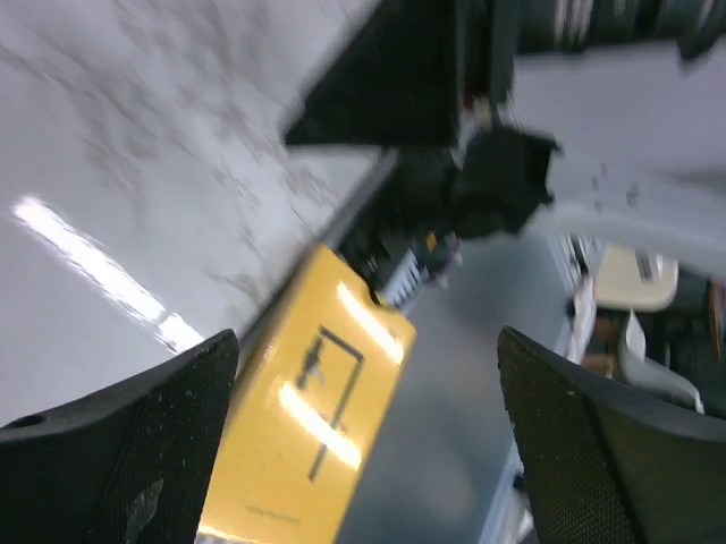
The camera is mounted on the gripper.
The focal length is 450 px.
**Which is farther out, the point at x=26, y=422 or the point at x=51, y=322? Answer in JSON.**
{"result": "point at x=51, y=322"}

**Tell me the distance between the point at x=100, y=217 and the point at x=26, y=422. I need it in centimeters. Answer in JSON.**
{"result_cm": 21.7}

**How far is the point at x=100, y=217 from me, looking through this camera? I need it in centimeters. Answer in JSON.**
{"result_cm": 25.8}

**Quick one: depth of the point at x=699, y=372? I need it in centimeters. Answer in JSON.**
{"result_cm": 330.6}

